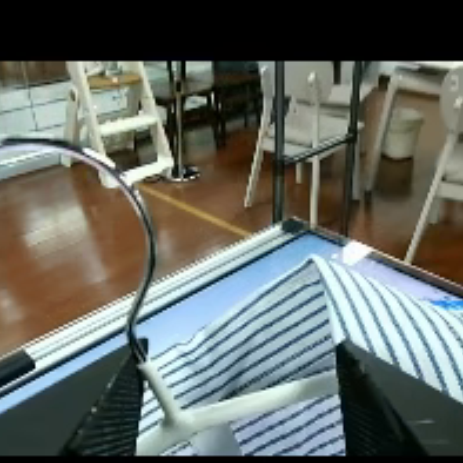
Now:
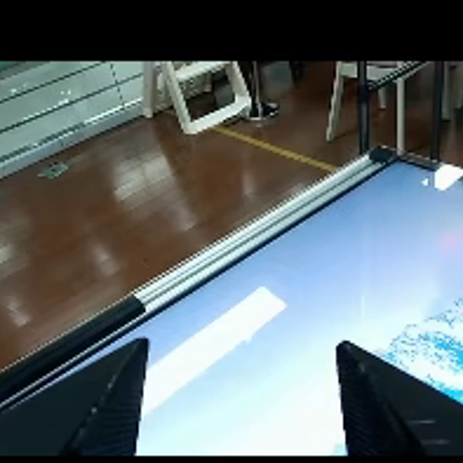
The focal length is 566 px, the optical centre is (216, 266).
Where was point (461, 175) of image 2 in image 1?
[368, 252]
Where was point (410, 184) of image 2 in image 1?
[319, 256]
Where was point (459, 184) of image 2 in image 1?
[365, 261]
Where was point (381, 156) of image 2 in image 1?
[293, 227]
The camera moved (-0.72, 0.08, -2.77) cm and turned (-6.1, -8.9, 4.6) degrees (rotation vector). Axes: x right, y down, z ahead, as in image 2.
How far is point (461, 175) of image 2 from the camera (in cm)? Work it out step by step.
Same point in image 1: (368, 252)
Lens distortion: small
Without the rotation = (368, 252) rotated by (6.1, 8.9, -4.6) degrees = (465, 172)
Shift in x = 465 − 461 = 4 px, too small to triangulate
Depth by eye ≈ 94.7 cm
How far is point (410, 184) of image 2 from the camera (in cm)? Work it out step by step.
Same point in image 1: (319, 256)
Lens distortion: small
Without the rotation = (319, 256) rotated by (6.1, 8.9, -4.6) degrees = (411, 181)
Shift in y = 181 − 184 = -3 px, too small to triangulate
Depth by eye ≈ 95.7 cm
